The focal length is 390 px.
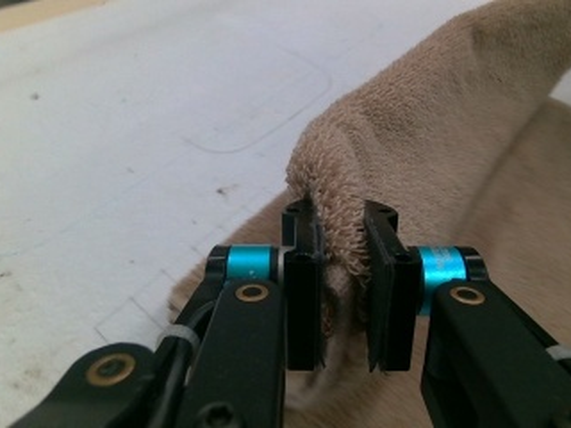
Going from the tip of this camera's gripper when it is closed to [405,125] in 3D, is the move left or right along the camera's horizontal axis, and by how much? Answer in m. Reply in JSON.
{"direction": "right", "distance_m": 0.044}

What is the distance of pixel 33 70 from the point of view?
28.9 cm

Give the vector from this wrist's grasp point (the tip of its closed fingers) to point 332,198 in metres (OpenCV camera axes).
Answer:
(0.001, -0.012, 0.006)

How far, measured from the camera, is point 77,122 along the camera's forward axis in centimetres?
25.9

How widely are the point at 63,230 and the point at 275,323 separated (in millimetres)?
183

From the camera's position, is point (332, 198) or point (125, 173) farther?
point (125, 173)

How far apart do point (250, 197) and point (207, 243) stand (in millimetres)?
41

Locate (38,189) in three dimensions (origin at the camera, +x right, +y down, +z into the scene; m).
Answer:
(-0.139, -0.014, 0.221)

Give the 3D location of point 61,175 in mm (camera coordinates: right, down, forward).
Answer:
(-130, -22, 229)

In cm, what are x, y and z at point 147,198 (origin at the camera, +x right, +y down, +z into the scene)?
(-7.9, -0.9, 22.5)

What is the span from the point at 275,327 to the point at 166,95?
0.263 meters

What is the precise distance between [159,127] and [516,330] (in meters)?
0.251

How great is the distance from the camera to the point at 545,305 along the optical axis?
205 millimetres

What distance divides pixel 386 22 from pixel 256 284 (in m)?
0.423

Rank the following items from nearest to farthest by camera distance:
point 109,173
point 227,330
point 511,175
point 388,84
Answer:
point 227,330 < point 388,84 < point 109,173 < point 511,175

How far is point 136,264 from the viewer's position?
19.8 cm

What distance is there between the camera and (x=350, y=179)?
0.129 meters

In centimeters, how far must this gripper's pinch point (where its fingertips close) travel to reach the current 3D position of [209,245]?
11.1

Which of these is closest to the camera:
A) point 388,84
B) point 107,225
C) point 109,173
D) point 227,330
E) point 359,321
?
point 227,330

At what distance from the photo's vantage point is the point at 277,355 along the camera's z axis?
2.23 inches

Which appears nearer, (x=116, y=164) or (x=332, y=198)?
(x=332, y=198)

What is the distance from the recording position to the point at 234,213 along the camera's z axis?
0.739 feet

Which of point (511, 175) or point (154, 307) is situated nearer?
point (154, 307)

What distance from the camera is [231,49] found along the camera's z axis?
0.340 m

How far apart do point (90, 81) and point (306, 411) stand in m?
0.268

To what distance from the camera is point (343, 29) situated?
391 millimetres

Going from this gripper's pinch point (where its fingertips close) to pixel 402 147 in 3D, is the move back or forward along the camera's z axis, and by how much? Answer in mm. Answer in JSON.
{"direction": "forward", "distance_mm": 66}
